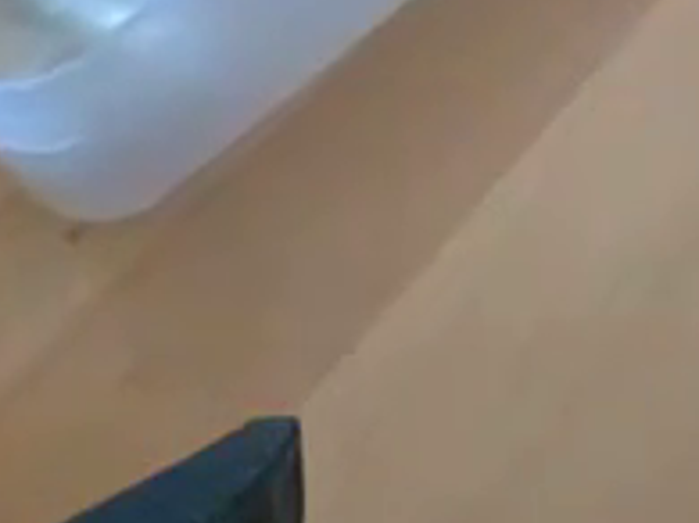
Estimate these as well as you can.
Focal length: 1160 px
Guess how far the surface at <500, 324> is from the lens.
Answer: The surface at <500, 324> appears at a camera distance of 247 mm.
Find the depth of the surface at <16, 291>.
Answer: The surface at <16, 291> appears at a camera distance of 254 mm.
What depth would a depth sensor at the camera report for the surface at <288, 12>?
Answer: The estimated depth of the surface at <288, 12> from the camera is 240 mm.
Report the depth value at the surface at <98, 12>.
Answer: The estimated depth of the surface at <98, 12> from the camera is 236 mm.
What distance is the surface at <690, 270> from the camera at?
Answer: The camera's distance to the surface at <690, 270> comes out to 251 mm.
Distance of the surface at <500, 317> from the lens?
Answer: The photo places the surface at <500, 317> at a depth of 247 mm.
